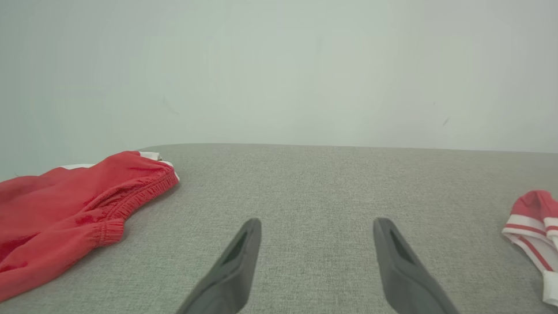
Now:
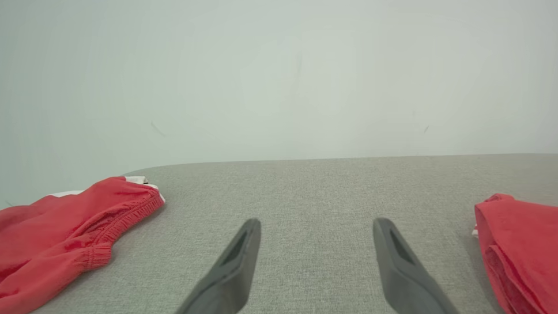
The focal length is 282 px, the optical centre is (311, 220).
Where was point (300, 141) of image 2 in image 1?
[315, 127]
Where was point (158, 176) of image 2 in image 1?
[171, 153]
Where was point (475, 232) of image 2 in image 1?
[506, 230]
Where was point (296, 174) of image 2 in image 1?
[314, 159]
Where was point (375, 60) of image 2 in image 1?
[400, 46]
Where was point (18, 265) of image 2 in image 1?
[27, 238]
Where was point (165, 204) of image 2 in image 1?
[179, 183]
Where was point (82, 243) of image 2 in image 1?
[93, 218]
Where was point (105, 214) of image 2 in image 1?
[118, 189]
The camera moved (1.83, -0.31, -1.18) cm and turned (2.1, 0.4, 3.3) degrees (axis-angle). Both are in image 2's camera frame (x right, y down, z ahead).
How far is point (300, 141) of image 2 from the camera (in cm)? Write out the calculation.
Match in image 1: (315, 127)
Lens distortion: small
Corrected for the turn = (315, 127) rotated by (-2.1, -0.4, -3.3) degrees = (308, 138)
Disparity in x = 308 - 300 = 8 px, too small to triangulate
Estimated depth ~ 61.2 cm
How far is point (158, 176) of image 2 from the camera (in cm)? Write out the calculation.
Match in image 1: (171, 153)
Lens distortion: small
Corrected for the turn = (171, 153) rotated by (-2.1, -0.4, -3.3) degrees = (166, 172)
Disparity in x = 166 - 158 = 8 px, too small to triangulate
Estimated depth ~ 43.2 cm
